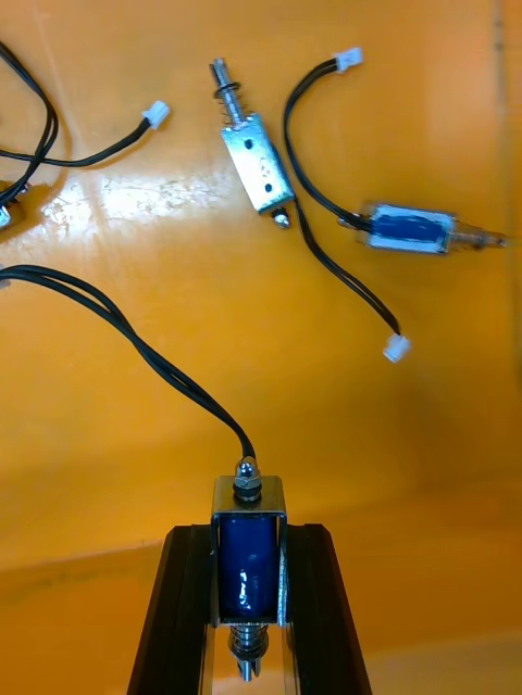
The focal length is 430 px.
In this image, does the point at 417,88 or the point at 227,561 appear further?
the point at 417,88

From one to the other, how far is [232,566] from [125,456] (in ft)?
0.353

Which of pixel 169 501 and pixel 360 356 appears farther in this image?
pixel 169 501

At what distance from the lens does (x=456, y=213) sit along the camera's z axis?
159 millimetres

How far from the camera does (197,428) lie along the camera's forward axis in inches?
7.35

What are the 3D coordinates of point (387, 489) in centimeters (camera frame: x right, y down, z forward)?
(6.3, 7.0, 19.4)

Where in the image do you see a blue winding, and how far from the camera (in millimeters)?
(249, 576), 97 millimeters

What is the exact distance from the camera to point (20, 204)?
0.158 metres

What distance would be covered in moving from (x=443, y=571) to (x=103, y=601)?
0.141 meters

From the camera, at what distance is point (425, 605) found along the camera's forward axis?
0.149 metres

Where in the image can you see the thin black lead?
[129, 336]

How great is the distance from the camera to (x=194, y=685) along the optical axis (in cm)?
6.3

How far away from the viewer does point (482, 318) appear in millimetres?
171

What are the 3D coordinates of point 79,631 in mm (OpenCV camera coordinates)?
(-70, 120, 172)

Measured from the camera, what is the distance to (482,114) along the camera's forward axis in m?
0.149

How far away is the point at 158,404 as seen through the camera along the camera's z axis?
18.4cm

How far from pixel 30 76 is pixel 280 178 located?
0.095m

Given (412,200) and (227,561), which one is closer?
(227,561)

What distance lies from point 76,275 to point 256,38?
10.7 centimetres
